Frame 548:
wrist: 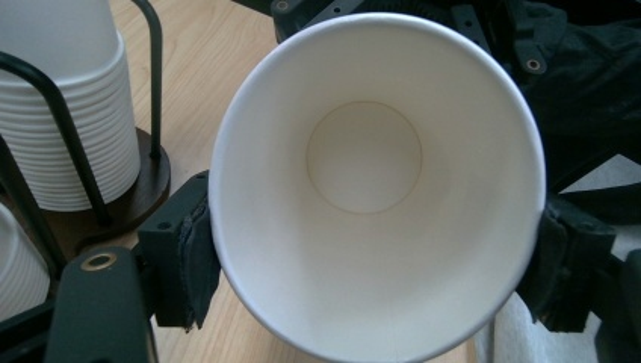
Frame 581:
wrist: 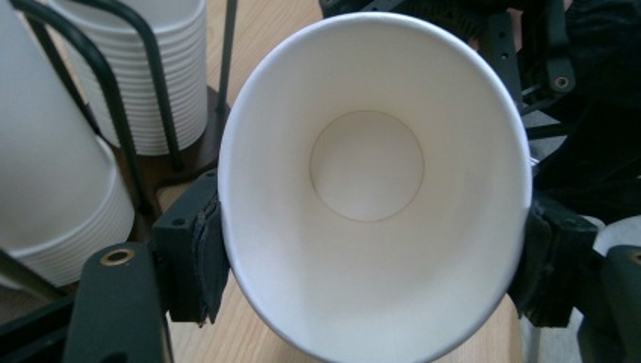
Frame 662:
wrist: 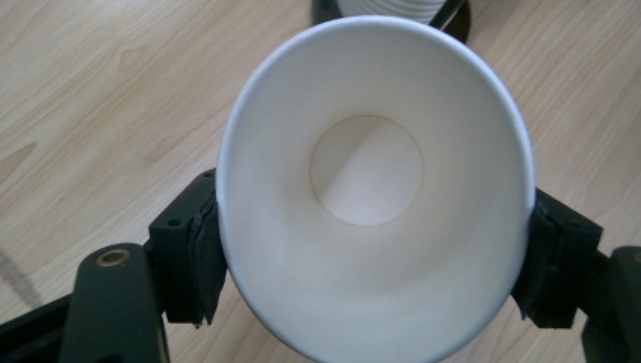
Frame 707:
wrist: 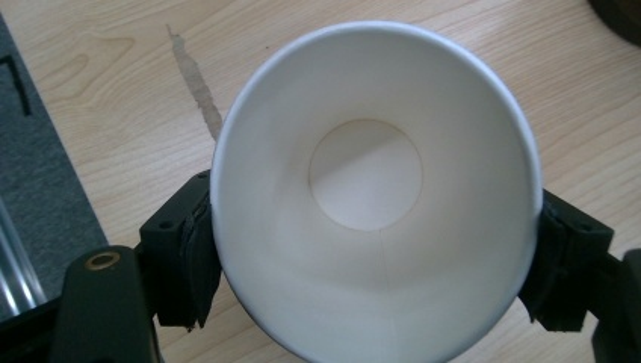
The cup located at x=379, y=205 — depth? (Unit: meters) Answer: 0.141
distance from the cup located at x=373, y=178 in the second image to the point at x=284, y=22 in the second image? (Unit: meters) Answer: 0.313
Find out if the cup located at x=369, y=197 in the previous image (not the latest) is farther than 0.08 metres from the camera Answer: yes
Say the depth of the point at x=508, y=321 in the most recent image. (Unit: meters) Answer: 0.169
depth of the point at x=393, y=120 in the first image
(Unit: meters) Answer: 0.126
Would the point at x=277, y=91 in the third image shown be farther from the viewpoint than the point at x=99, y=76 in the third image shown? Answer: no
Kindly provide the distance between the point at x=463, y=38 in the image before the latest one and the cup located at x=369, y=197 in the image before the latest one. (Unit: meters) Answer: 0.147
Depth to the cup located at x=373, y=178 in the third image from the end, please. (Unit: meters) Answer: 0.140
